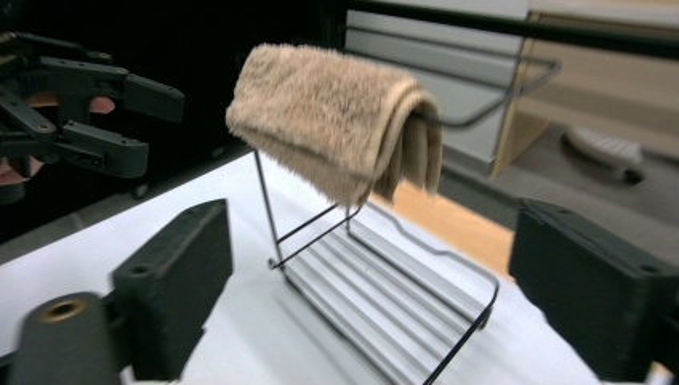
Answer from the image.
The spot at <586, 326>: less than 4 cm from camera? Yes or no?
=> no
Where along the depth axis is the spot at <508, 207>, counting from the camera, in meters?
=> 1.367 m
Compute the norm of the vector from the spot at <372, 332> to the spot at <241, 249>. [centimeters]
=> 20.5 cm
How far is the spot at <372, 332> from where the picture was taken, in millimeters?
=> 358 mm
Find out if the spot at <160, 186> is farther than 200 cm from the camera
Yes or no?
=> no
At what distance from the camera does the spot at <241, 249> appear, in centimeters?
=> 45.9 cm
